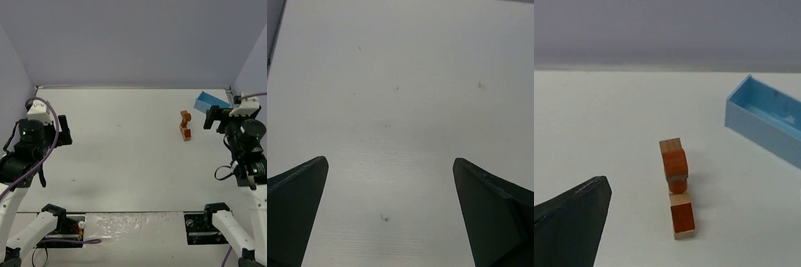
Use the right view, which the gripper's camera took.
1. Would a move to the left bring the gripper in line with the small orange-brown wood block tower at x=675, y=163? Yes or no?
Yes.
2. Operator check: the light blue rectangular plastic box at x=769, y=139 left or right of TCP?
Right.
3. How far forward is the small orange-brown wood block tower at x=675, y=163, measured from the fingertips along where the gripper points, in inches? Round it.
~7 inches.
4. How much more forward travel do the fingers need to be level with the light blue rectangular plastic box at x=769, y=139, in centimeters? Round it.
~28 centimeters.
